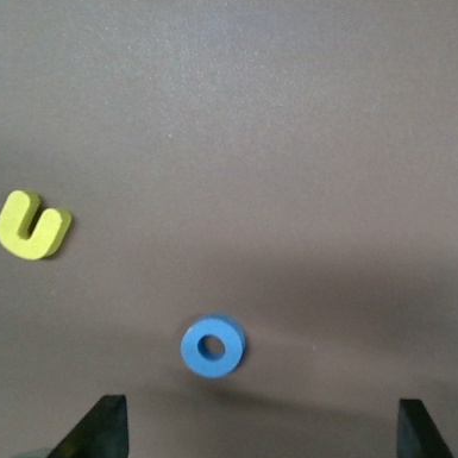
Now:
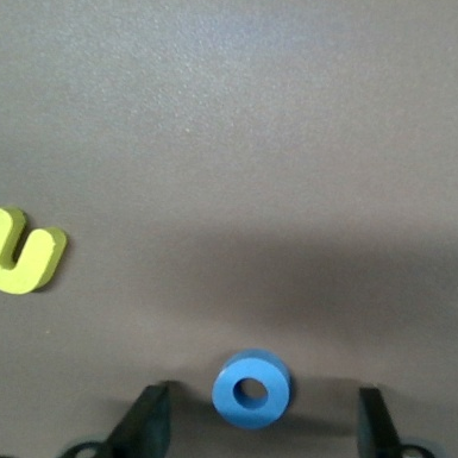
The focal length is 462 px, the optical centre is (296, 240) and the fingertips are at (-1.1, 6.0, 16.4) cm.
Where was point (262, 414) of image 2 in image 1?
[219, 366]
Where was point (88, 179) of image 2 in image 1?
[90, 171]
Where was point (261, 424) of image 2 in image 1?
[217, 373]
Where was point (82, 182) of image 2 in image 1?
[85, 174]
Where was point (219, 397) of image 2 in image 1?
[186, 349]
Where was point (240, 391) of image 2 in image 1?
[203, 345]
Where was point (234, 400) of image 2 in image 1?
[198, 352]
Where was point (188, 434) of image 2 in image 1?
[160, 379]
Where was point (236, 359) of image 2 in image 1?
[202, 319]
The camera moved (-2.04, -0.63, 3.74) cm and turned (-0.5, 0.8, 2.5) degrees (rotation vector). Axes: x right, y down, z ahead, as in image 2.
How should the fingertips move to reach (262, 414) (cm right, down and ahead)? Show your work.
Same point in image 1: (219, 366)
Lens distortion: small
With the camera's turn undone = (219, 366) rotated by (0.5, -0.8, -2.5) degrees = (218, 365)
Shift in y = 365 - 414 = -49 px
Pixels from centre = 365 - 240 = 125 px
Depth = (focal length · move down - pixels from centre · move ahead) / shift = (462 · (-0.63) - 125 · 3.74) / (-49) = (-291.06 - 467.5) / (-49) = -758.56 / (-49) = 15.5 cm
Right of the camera = (x - centre x) · depth / focal length = (262 - 296) · 15.5 / 462 = -1.1 cm
Down from the camera = (y - centre y) · depth / focal length = (414 - 240) · 15.5 / 462 = 5.8 cm
From the fingertips = (right, down, depth) - fingertips = (-1.1, 5.8, 15.5) - (-1.1, 6.0, 16.4) = (0.0, -0.2, -0.9) cm
Between the fingers? yes
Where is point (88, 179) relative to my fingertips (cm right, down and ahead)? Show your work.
Same point in image 1: (90, 171)
Lens distortion: small
With the camera's turn undone = (90, 171) rotated by (0.5, -0.8, -2.5) degrees = (79, 176)
Shift in x = 79 - 88 = -9 px, too small to triangulate
Estimated depth ≈ 14.6 cm
Right of the camera = (x - centre x) · depth / focal length = (88 - 296) · 14.6 / 462 = -6.6 cm
Down from the camera = (y - centre y) · depth / focal length = (179 - 240) · 14.6 / 462 = -1.9 cm
From the fingertips = (right, down, depth) - fingertips = (-6.6, -1.9, 14.6) - (-1.1, 6.0, 16.4) = (-5.5, -7.9, -1.8) cm
Between the fingers? no
